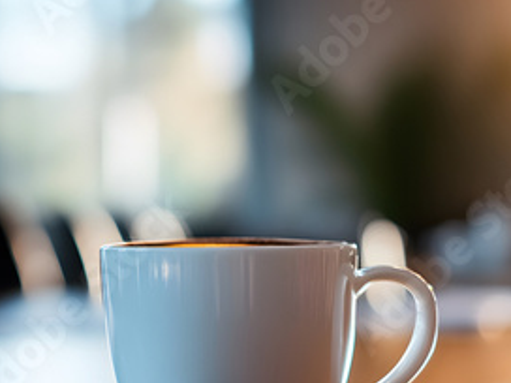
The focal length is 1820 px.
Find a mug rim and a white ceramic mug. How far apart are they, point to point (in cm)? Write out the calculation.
Mug rim: pixel (228, 245), depth: about 62.6 cm
White ceramic mug: pixel (245, 355), depth: about 59.2 cm
Offset in the image plane: about 3.7 cm
Depth offset = 62.6 - 59.2 = 3.4 cm
Distance = sqrt(offset in the image plane^2 + depth offset^2) = sqrt(3.7^2 + 3.4^2) = 5.0 cm
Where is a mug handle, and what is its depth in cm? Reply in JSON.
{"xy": [412, 350], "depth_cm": 62.6}
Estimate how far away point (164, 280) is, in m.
0.60
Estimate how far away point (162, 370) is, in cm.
60.0
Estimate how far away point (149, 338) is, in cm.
60.1
